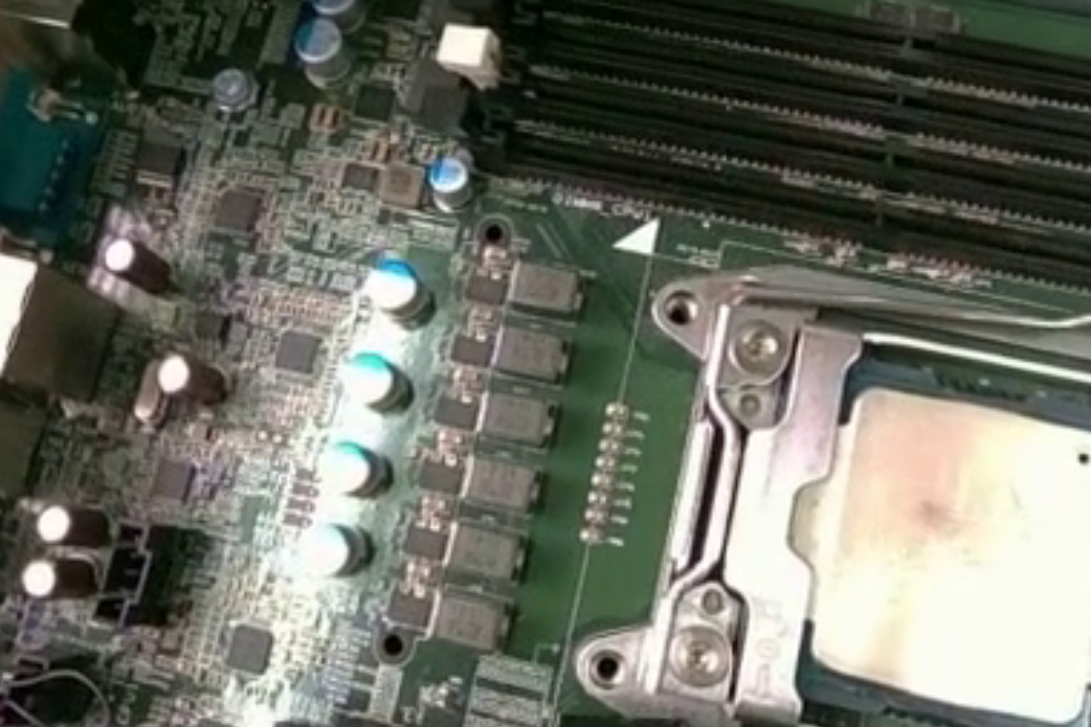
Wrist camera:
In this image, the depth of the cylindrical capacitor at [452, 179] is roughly 181 millimeters.
